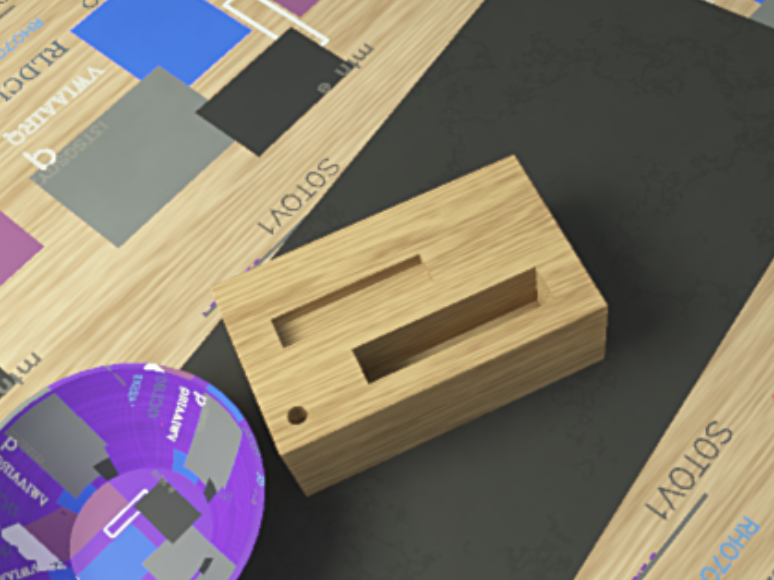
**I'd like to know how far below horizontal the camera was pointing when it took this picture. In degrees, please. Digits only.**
58

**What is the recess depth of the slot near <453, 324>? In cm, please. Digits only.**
3

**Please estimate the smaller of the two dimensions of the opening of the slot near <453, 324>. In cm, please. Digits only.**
2

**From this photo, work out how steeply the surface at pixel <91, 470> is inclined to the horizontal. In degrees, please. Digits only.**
48

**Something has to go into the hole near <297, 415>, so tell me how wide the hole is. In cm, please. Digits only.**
1

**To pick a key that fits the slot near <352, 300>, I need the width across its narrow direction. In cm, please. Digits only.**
2

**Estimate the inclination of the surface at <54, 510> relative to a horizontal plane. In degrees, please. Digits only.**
48

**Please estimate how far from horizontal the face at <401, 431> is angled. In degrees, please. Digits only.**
90

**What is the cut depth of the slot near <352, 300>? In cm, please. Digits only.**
1

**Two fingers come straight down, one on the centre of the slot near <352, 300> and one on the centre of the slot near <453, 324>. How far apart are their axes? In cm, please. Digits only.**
5

